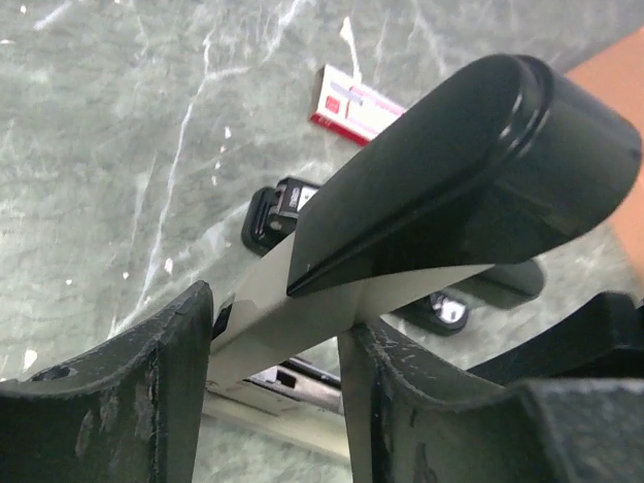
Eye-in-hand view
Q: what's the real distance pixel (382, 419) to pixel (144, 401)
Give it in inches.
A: 2 in
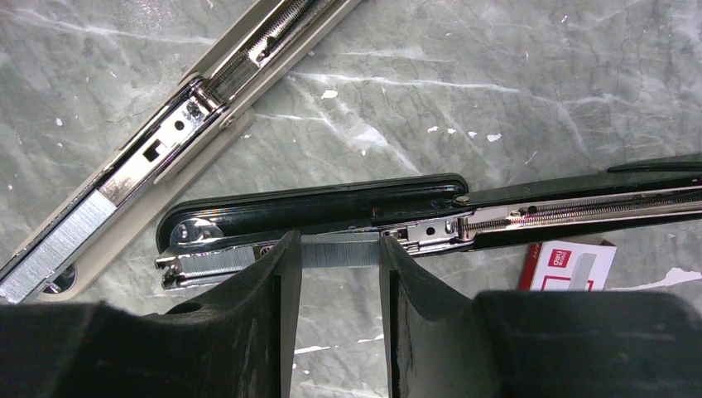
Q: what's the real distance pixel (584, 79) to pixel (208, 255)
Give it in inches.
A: 8 in
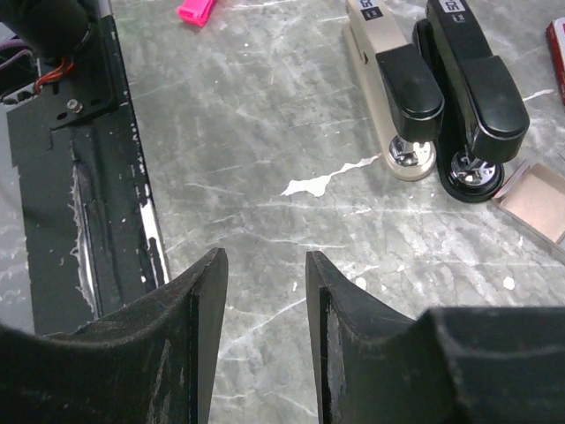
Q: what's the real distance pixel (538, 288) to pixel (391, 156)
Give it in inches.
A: 5 in
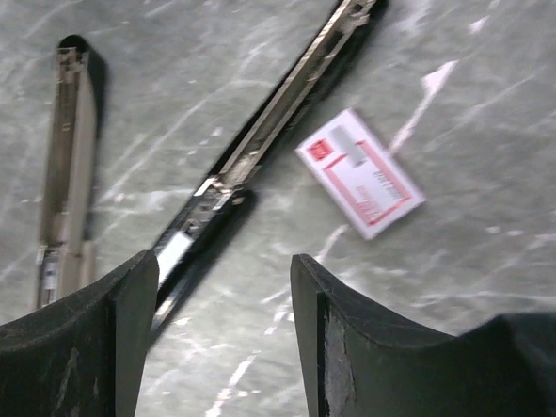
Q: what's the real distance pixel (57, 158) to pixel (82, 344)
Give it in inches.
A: 9 in
